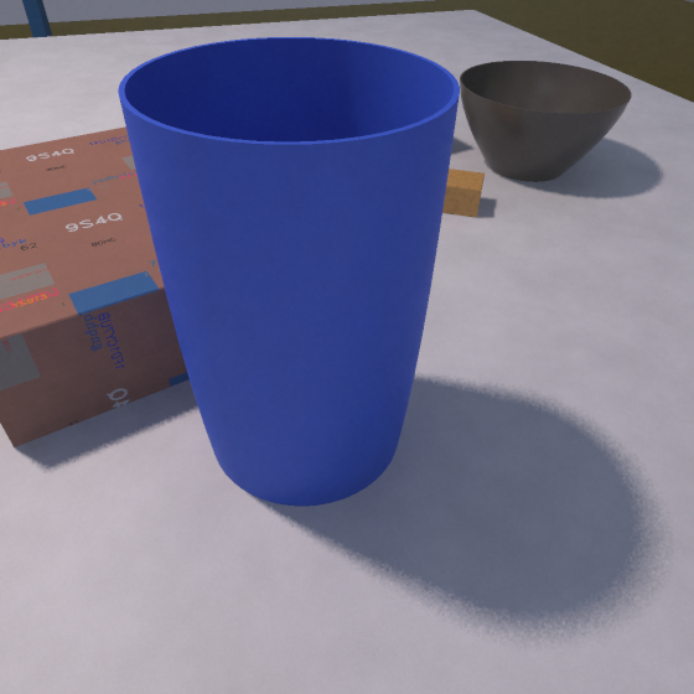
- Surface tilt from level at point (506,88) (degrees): 67°
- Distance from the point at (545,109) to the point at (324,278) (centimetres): 56.8 cm
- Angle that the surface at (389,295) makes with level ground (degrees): 89°
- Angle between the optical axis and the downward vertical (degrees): 49°
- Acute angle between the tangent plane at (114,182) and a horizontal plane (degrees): 0°
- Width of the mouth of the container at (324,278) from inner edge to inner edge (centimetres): 12.2 cm
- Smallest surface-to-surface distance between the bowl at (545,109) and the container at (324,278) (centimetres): 29.7 cm
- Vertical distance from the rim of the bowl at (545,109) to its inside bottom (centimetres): 7.9 cm
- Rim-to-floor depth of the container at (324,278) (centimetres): 19.6 cm
